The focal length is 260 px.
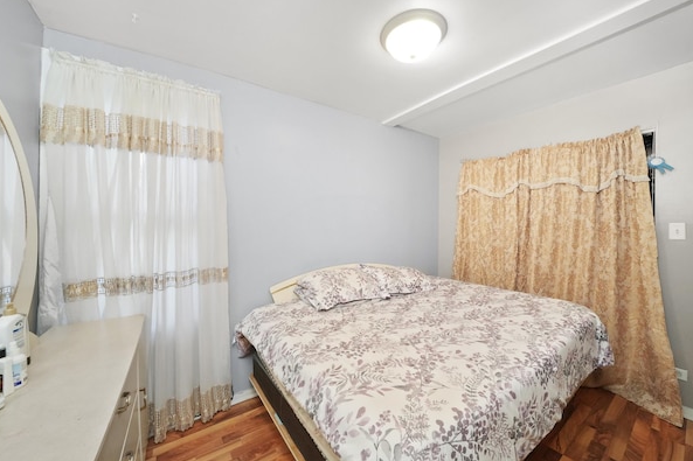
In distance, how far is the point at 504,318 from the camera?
1.67 metres

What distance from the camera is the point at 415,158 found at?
3.21 metres

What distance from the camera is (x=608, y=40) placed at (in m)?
1.58

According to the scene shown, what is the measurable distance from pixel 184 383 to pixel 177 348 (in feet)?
0.79

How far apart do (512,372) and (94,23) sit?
2.75m

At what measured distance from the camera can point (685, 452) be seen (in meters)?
1.54

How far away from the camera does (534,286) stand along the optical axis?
8.18ft

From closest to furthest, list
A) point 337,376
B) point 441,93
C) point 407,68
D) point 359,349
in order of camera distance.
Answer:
point 337,376, point 359,349, point 407,68, point 441,93

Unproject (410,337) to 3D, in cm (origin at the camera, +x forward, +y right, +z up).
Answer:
(143, 35, -58)

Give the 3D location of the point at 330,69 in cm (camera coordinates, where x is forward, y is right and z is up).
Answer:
(190, -12, 119)

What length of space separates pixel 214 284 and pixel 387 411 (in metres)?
1.45

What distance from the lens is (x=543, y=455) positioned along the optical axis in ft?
5.03

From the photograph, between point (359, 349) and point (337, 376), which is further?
point (359, 349)

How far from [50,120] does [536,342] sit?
2805 millimetres

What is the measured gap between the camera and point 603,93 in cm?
215

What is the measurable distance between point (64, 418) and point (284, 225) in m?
1.64

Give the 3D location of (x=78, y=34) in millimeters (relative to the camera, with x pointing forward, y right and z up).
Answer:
(1522, -1574, 1157)

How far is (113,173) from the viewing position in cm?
156

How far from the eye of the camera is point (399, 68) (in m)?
1.87

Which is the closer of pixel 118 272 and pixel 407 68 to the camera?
pixel 118 272

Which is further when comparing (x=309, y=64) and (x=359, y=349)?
(x=309, y=64)

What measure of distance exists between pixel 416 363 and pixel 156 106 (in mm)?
2117

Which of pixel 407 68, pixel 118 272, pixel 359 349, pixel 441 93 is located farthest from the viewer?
pixel 441 93
